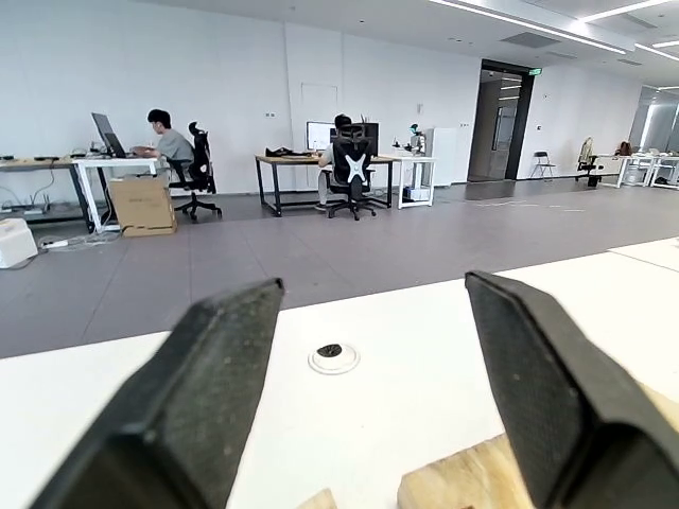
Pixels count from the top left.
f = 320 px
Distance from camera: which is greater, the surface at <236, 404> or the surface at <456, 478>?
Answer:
surface at <456, 478>
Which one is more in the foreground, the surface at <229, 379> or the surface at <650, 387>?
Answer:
surface at <229, 379>
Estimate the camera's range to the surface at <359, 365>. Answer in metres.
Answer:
0.397
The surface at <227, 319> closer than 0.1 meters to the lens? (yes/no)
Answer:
yes
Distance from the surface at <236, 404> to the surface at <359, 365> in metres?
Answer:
0.341
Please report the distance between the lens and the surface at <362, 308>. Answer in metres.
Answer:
0.518
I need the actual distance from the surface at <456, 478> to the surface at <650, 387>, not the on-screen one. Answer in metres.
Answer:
0.290
